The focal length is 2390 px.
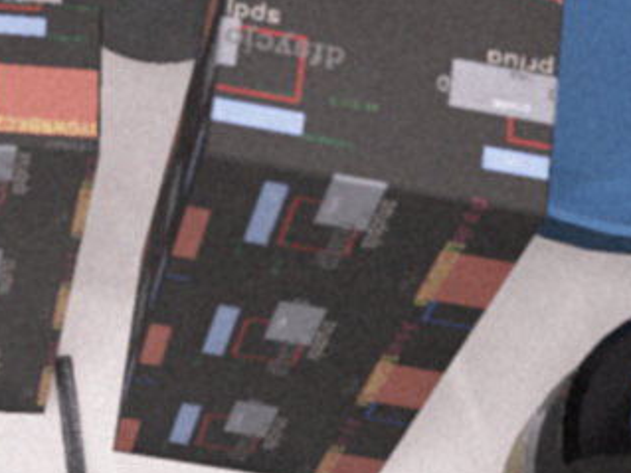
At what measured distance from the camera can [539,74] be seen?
1.676ft

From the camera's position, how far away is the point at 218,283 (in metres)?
0.549

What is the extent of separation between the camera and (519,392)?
0.694 m

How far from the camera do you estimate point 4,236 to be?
0.551 m

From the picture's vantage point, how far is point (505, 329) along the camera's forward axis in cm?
70.1

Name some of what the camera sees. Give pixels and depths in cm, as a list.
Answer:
- bolt (72, 438): 65.7 cm

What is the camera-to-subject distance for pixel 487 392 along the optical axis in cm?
69.2
